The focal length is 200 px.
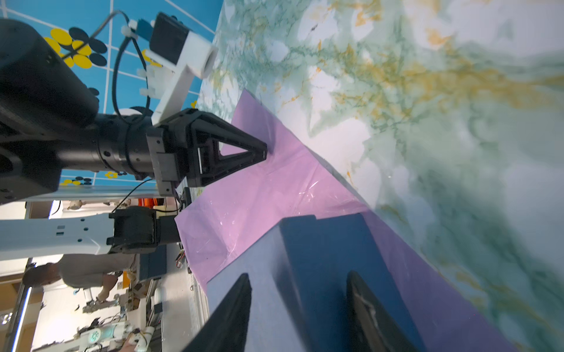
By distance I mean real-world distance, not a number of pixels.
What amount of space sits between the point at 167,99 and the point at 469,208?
9.41 inches

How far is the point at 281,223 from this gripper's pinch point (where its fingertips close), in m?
0.028

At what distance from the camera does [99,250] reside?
0.362m

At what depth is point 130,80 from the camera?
495mm

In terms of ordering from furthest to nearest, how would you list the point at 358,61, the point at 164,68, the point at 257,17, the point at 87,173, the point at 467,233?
the point at 87,173 → the point at 257,17 → the point at 164,68 → the point at 358,61 → the point at 467,233

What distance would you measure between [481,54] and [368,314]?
0.128 meters

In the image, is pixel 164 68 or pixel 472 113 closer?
pixel 472 113

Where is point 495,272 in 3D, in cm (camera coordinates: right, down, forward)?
(9.4, 4.6, 9.4)

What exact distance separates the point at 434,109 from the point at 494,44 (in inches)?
1.40

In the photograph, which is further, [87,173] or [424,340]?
[87,173]

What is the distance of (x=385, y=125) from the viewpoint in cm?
13.7

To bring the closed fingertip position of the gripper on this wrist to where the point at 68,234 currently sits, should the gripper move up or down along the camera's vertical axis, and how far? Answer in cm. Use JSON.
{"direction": "down", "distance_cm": 5.2}

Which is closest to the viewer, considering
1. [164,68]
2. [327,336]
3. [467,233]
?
[327,336]

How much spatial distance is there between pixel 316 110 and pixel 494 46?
11.9 cm

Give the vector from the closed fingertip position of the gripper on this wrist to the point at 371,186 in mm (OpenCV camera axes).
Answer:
(54, -40, 48)

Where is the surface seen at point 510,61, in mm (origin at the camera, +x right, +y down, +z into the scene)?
(100, -49, 93)

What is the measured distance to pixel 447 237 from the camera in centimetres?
10.8

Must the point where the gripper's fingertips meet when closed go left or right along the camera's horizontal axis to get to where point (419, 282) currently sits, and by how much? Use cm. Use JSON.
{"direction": "right", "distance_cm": 7.3}

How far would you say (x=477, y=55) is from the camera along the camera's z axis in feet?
0.334

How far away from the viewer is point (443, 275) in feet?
0.357

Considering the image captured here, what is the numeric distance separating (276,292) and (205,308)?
40.9 cm

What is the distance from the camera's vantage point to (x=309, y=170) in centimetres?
19.0

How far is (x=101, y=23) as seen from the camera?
38.7 cm

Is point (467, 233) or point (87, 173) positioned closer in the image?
point (467, 233)

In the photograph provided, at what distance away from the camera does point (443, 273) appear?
0.109m

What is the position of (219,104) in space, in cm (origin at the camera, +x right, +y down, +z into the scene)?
(-15.6, -12.4, 38.7)
